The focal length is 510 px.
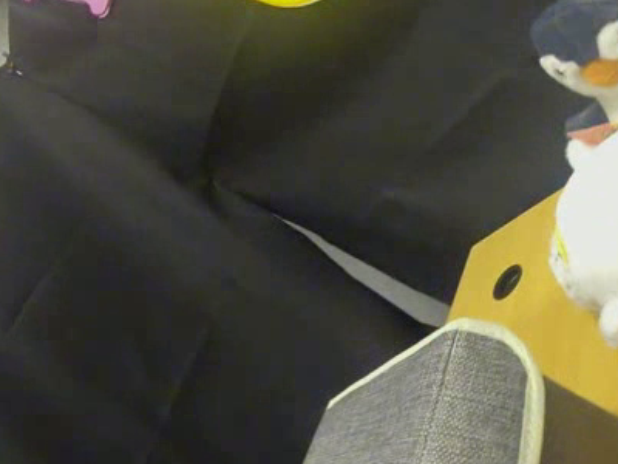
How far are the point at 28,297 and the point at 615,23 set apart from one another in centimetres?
109.2

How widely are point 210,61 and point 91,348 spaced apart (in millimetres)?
659

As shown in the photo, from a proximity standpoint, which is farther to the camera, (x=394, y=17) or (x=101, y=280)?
(x=101, y=280)

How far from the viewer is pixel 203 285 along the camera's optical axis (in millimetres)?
1057

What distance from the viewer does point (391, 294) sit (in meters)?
1.200

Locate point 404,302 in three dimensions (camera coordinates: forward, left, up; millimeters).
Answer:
(1197, -228, -193)

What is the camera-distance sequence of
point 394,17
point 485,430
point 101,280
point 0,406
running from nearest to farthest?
1. point 485,430
2. point 394,17
3. point 0,406
4. point 101,280

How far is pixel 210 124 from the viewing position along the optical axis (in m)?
1.046

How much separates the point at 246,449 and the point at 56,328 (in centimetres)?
48.8

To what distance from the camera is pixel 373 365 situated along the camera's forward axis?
40.82 inches

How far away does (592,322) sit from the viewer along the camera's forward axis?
40.6cm

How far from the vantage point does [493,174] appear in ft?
2.544

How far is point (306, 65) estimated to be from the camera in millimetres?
805

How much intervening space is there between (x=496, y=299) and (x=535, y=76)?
1.165 ft

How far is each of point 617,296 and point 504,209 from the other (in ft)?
1.749

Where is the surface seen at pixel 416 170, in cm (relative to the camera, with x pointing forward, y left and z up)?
(87.0, -17.9, 12.6)

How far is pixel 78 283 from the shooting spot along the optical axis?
100.8cm

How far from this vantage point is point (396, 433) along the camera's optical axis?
0.227 metres

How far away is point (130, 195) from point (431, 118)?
69.7 centimetres

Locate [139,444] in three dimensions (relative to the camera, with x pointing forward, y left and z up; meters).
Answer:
(0.858, 0.346, -0.429)

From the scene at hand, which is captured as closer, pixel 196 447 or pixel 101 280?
pixel 196 447

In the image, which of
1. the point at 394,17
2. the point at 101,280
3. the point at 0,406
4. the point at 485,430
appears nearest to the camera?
the point at 485,430

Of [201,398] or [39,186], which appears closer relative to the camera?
[201,398]
